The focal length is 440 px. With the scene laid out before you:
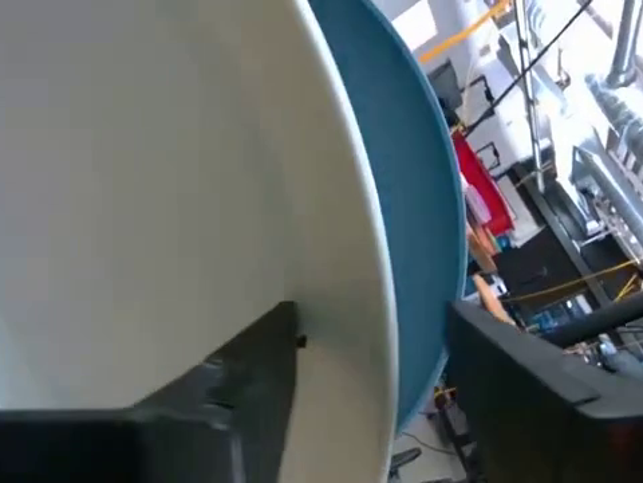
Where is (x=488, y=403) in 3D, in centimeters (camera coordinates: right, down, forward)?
(3.2, 3.1, 8.1)

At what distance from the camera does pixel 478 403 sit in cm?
8.5

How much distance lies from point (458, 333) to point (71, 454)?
77mm

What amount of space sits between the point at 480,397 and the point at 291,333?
0.130 ft

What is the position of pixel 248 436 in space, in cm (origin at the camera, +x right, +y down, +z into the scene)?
(-1.1, 2.9, 6.4)

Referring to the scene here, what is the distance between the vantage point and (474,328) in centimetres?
8.6

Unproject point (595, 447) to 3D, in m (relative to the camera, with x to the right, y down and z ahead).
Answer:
(0.034, 0.026, 0.053)

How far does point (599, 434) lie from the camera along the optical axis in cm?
5.3

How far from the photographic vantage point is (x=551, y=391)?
6.2 centimetres

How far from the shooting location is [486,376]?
8.1 centimetres

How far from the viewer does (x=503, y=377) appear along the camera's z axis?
7.5 centimetres

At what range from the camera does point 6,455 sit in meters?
0.04

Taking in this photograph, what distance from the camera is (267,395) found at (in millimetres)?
73

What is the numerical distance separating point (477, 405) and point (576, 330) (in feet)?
2.98

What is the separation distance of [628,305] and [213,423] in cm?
98.8

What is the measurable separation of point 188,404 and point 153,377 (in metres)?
0.11

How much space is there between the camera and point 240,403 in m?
0.06
